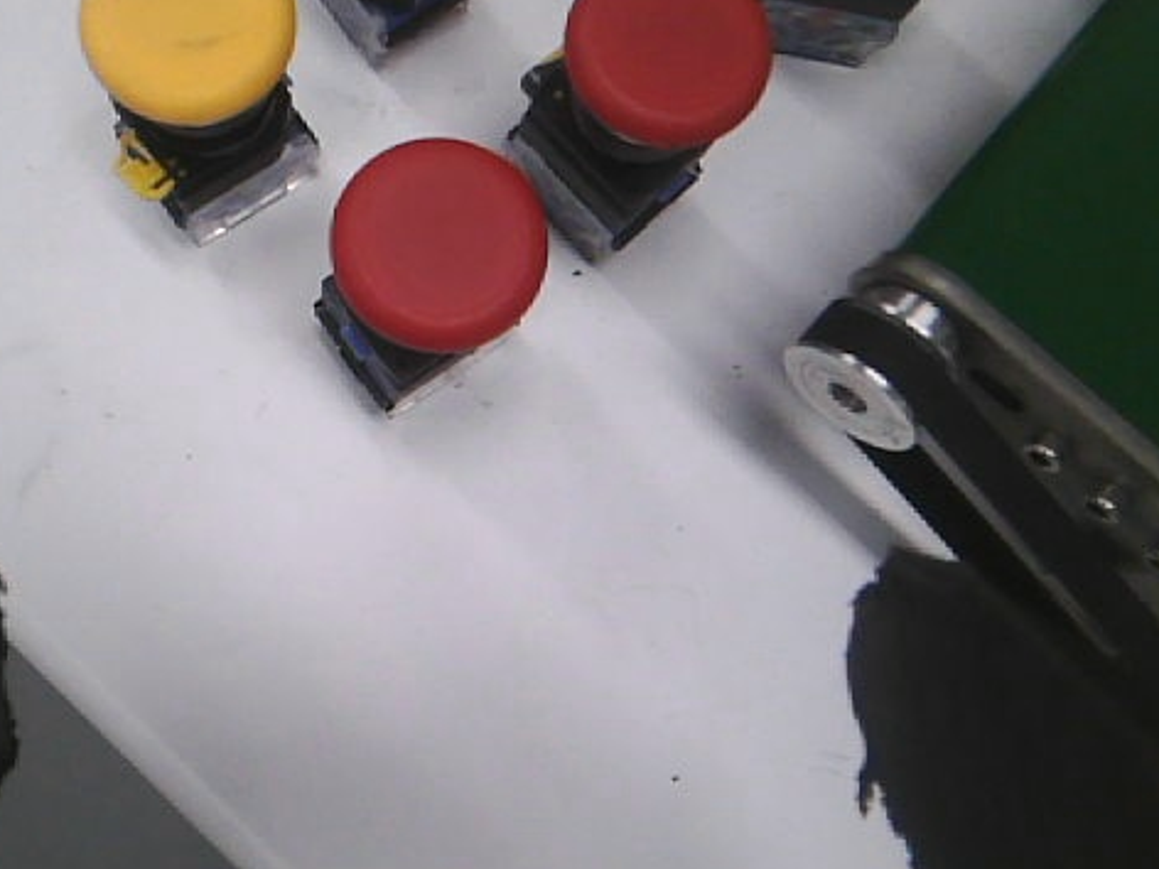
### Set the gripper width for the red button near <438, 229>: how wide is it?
1.5 inches.

